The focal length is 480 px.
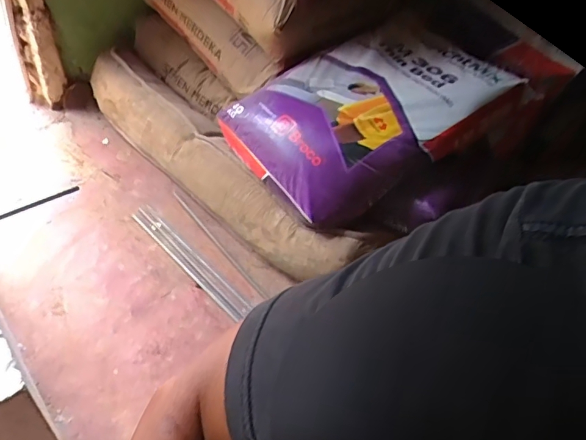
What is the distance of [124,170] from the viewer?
114.7cm

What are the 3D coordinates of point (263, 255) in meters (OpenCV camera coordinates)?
(-0.058, 0.070, 0.935)

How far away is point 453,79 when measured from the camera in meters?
0.969

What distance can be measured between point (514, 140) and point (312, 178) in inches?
22.54

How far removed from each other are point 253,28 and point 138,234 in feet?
1.635

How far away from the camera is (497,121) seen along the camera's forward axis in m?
1.002

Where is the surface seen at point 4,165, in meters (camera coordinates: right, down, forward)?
(-0.661, -0.125, 1.090)

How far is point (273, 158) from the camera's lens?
35.91 inches

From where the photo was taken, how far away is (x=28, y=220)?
95.7 centimetres

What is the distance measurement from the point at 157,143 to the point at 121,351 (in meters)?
0.481

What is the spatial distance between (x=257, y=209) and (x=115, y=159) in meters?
0.460

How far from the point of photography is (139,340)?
0.851 metres

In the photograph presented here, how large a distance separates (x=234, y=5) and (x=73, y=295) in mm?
704

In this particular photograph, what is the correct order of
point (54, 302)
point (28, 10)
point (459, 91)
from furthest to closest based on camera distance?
point (28, 10) → point (459, 91) → point (54, 302)

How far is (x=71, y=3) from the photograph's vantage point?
118.5 centimetres

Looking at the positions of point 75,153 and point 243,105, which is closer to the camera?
point 243,105

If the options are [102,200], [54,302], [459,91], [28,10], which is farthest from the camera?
[28,10]

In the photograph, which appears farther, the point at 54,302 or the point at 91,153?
the point at 91,153

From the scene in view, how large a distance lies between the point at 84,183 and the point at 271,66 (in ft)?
1.637

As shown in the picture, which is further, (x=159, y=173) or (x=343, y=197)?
(x=159, y=173)

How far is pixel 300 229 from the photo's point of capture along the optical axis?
88.7cm

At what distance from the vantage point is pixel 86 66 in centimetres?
128.8

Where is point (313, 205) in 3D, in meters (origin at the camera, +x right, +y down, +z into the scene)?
(0.037, -0.027, 0.866)
